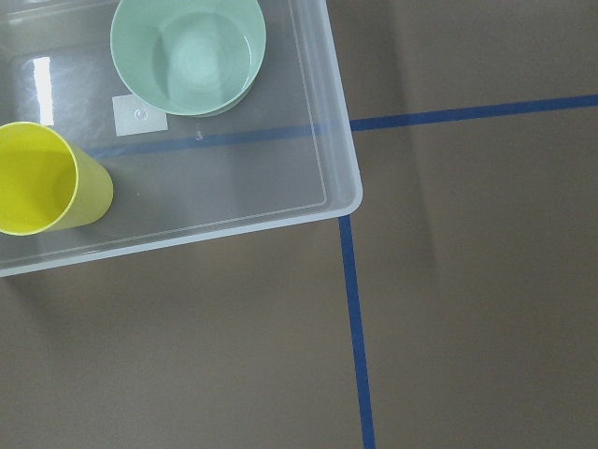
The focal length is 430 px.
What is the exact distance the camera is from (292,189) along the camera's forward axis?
37.3 centimetres

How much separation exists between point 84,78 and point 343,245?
268mm

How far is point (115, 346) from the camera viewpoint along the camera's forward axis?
0.370 meters

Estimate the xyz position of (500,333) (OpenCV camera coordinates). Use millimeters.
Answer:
(171, 90, 369)

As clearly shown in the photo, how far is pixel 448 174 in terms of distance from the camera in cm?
37.3

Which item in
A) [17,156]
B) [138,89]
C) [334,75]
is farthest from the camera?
[138,89]

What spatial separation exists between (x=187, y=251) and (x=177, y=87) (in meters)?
0.142

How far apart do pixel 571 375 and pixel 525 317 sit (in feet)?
0.206

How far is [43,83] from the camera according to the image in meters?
0.378

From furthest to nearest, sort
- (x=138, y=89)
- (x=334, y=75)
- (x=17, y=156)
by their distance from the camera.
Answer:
(x=138, y=89), (x=17, y=156), (x=334, y=75)

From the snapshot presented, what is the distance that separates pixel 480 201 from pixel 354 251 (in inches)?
4.57

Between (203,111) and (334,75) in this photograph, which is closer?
(334,75)

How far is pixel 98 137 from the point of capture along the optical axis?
1.235 feet

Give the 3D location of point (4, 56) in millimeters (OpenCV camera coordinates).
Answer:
(-259, -150, 379)

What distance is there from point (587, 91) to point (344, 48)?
0.214 metres

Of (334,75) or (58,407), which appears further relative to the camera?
(58,407)

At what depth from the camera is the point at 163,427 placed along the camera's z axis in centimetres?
36.8

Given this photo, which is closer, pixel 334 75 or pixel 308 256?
pixel 334 75

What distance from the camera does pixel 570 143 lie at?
373 mm

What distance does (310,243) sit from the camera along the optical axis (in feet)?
1.221

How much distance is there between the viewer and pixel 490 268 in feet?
1.216

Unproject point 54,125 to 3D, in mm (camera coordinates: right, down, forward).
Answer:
(-213, -88, 377)

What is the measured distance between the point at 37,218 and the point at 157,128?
0.390ft
